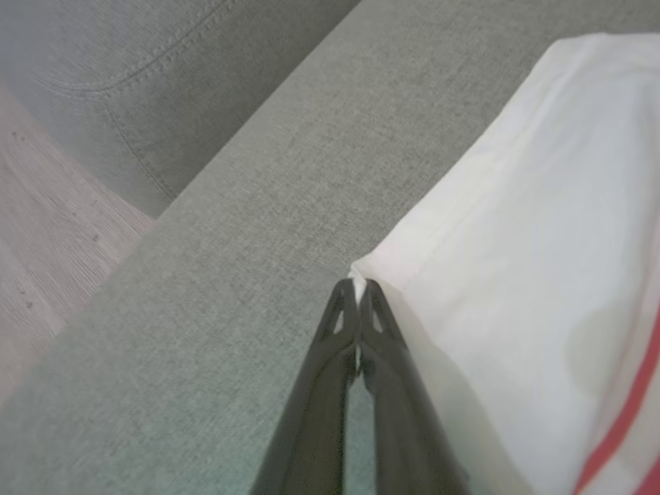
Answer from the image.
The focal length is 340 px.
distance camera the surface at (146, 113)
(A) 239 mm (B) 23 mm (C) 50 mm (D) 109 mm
A
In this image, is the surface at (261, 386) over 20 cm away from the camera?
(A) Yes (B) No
B
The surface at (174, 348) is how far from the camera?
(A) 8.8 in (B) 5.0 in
B
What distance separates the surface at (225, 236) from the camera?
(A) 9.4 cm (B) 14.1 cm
B
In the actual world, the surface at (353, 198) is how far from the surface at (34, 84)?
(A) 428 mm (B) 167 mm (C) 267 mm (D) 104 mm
C
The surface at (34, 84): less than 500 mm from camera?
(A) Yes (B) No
A
